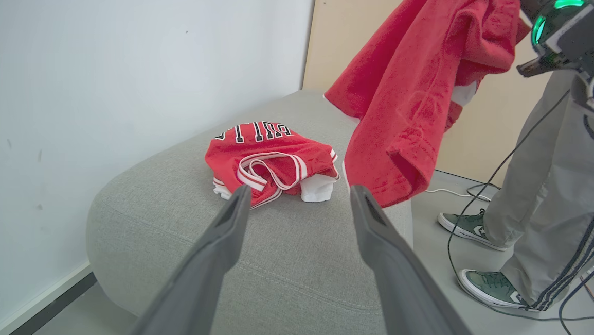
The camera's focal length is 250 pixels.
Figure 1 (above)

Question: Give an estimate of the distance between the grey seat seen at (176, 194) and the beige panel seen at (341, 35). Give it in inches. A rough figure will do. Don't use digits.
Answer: forty-nine inches

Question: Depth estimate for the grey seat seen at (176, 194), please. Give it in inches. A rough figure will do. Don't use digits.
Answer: fifteen inches

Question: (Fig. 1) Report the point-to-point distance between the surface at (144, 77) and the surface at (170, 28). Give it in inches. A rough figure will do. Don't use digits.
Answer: five inches

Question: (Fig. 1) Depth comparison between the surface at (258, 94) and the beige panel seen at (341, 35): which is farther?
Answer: the beige panel seen at (341, 35)

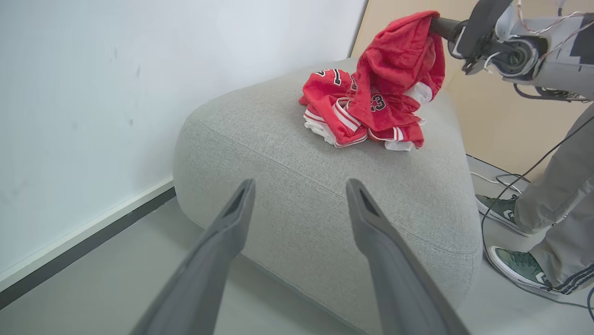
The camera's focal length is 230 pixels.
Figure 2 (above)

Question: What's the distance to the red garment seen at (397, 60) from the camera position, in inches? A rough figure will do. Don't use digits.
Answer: twelve inches

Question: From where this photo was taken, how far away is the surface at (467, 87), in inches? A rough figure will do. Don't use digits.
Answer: forty-five inches

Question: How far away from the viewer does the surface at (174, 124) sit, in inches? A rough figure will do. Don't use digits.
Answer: twenty inches

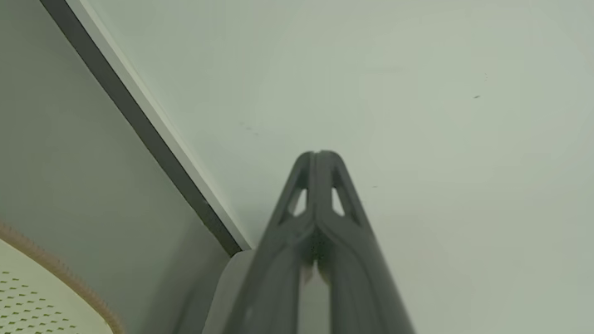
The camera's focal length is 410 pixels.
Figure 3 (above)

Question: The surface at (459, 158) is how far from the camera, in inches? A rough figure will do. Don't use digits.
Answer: twenty-seven inches

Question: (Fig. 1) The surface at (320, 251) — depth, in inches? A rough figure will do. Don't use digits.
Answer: fourteen inches

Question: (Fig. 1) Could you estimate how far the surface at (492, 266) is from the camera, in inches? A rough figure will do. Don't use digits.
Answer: thirty-two inches

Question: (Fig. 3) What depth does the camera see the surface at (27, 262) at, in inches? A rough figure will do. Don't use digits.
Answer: sixteen inches

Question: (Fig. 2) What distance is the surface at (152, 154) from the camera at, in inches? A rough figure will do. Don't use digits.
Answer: twenty inches

